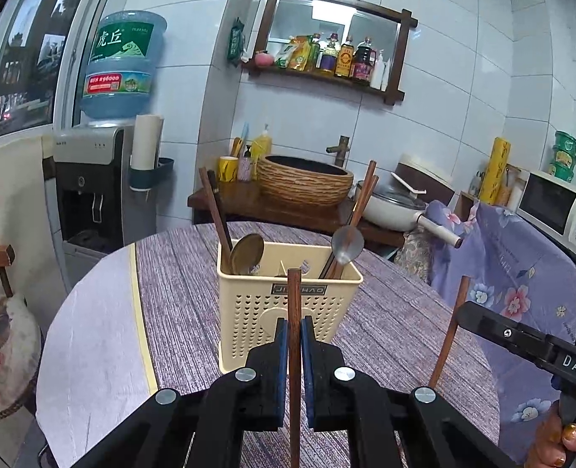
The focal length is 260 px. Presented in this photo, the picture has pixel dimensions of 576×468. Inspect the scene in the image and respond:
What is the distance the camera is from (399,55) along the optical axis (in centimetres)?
94.6

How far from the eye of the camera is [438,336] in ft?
1.307

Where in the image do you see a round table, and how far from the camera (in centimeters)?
(95, 334), 26.7 centimeters

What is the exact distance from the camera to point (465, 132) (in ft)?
3.551

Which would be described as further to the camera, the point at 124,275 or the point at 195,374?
the point at 124,275

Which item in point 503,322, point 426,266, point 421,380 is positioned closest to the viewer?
point 503,322

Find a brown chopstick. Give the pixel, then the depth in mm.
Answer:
(293,295), 117 mm

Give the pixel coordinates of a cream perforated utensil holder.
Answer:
[276, 312]

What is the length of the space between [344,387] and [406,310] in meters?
0.466

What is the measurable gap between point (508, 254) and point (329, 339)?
3.208 ft

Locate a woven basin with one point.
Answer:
(305, 182)

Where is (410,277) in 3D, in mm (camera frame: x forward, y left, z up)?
(598, -310, -105)

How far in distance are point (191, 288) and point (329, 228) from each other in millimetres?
550

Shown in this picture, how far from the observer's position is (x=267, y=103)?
3.705ft

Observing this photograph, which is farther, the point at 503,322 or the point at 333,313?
the point at 333,313

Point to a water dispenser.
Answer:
(90, 185)

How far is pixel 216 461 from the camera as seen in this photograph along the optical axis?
4.0cm

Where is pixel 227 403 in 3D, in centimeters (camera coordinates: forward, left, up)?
(6.1, 1.8, -4.8)

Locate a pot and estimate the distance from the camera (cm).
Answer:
(394, 210), 82.0 cm

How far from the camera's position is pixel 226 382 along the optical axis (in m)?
0.070

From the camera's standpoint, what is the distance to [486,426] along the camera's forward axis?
21.1 cm

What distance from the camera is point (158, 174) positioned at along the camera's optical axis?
73.0cm

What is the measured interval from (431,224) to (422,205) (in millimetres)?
122
